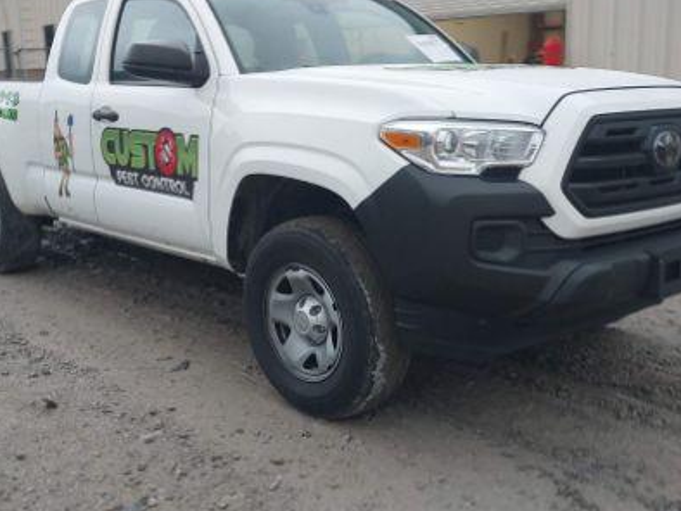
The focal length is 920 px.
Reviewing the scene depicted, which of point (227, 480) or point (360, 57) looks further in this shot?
point (360, 57)

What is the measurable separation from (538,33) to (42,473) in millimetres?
13151

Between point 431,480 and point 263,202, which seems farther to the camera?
point 263,202

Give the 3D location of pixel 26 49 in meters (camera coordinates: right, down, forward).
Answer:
(-7.47, -4.92, 21.65)

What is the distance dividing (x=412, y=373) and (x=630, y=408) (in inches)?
41.8

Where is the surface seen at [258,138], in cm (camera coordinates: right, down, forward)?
(-37, -53, 417)

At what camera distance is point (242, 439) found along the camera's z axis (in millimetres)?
3973

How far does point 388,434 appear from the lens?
4.00 meters

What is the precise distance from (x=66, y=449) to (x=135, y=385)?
0.73 meters

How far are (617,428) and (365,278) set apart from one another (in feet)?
4.27

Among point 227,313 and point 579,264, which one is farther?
point 227,313

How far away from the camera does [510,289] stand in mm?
3394

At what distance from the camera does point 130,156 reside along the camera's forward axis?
513cm

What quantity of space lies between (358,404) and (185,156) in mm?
1621

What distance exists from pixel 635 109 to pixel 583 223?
1.94 ft

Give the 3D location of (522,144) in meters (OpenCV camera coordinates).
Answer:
(0.69, -0.42, 3.49)

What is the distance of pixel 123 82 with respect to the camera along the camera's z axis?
5255 mm

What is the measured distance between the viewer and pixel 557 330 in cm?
365

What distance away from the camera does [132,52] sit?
14.5ft

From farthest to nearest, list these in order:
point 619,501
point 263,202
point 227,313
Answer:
point 227,313 → point 263,202 → point 619,501

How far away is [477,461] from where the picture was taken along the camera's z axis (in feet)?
12.3

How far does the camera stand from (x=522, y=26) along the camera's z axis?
1513 cm

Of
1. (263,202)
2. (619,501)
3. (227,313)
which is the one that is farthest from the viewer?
(227,313)
